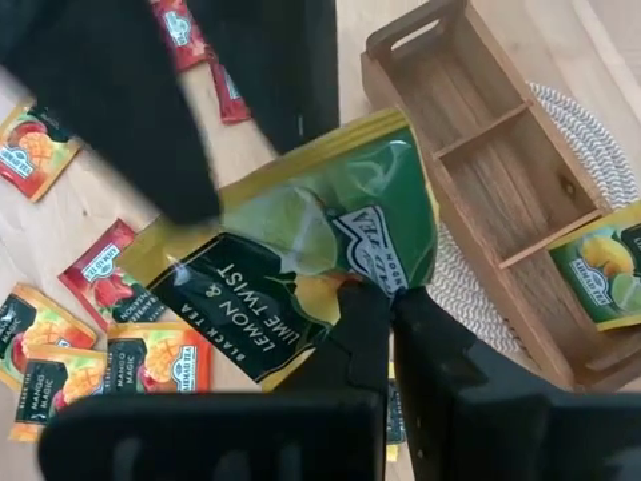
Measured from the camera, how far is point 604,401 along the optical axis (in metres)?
0.033

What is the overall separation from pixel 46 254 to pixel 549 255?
0.370 metres

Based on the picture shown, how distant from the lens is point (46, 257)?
341mm

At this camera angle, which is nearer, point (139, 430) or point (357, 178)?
point (139, 430)

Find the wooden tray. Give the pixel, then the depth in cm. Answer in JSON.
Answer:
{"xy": [506, 174], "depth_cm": 29.5}

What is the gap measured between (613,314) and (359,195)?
0.796 ft

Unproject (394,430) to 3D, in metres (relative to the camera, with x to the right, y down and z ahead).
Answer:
(0.051, 0.130, 0.292)

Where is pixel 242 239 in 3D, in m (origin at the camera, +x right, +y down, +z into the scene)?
(-0.018, 0.000, 0.104)

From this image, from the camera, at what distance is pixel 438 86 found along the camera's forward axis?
30.8cm

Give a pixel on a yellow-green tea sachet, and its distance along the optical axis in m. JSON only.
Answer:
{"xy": [307, 261], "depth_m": 0.105}

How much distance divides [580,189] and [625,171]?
79 millimetres

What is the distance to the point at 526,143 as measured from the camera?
278 mm

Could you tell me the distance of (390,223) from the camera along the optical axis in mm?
100

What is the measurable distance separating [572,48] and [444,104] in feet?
0.374

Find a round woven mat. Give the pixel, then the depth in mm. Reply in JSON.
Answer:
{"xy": [474, 289], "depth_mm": 296}

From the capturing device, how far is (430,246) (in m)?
0.103

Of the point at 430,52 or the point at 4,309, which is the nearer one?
the point at 430,52

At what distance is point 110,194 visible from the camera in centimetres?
34.2

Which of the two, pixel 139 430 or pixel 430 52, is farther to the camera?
pixel 430 52

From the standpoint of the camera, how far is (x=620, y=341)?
0.251m
